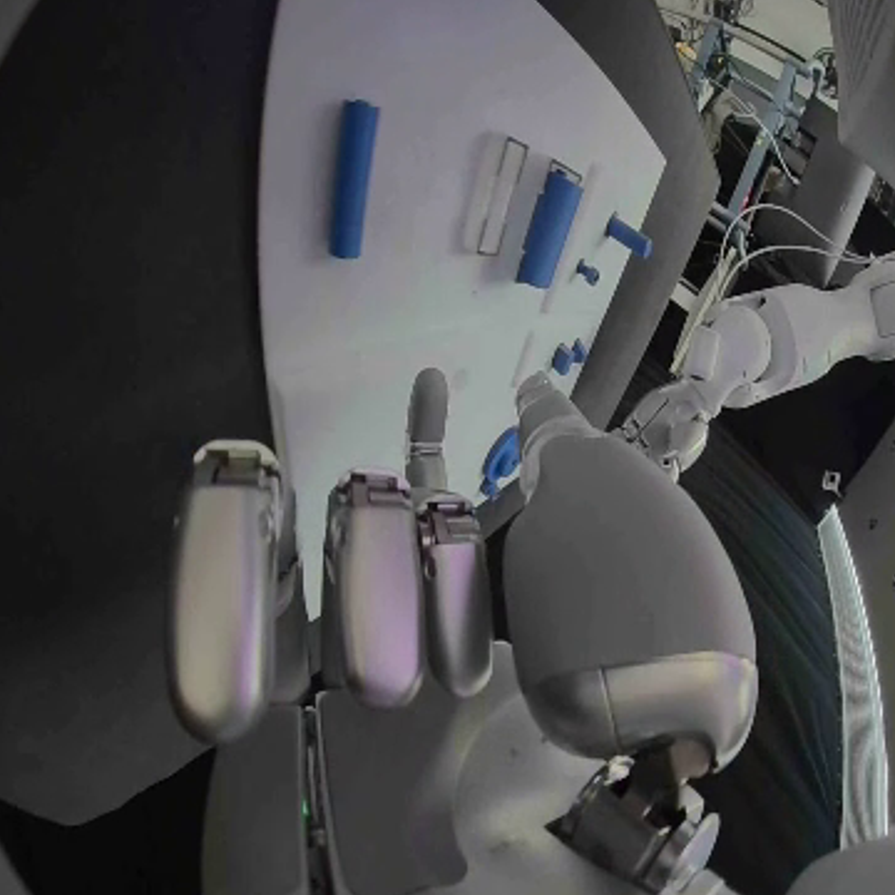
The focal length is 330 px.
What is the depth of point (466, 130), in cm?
13.8
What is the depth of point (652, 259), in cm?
42.4
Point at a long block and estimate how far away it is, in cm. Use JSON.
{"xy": [553, 224], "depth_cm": 18.3}
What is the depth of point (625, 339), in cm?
51.7
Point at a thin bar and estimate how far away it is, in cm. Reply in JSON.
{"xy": [354, 180], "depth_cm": 10.7}
